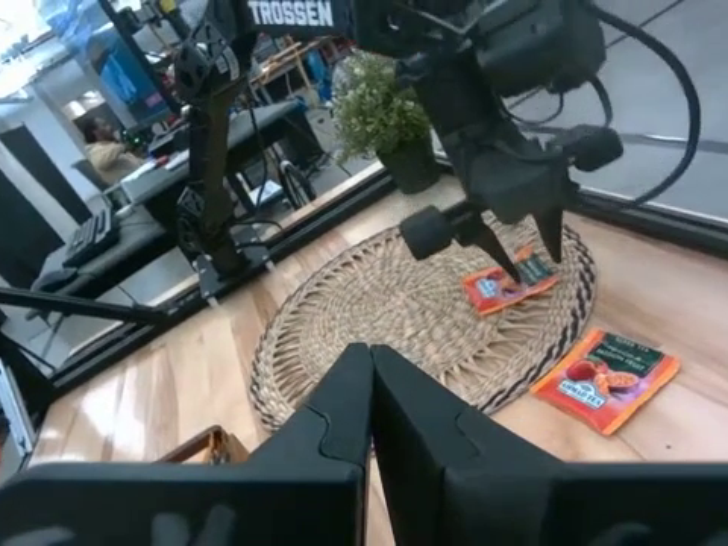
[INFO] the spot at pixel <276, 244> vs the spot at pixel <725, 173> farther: The spot at pixel <725, 173>.
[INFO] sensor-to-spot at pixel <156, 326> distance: 77 centimetres.
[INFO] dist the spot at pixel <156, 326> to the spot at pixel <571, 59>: 67 centimetres.
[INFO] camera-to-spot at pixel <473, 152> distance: 40 centimetres.
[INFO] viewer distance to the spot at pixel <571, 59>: 33 centimetres.
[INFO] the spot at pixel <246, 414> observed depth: 51 centimetres.
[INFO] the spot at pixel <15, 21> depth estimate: 382 centimetres.
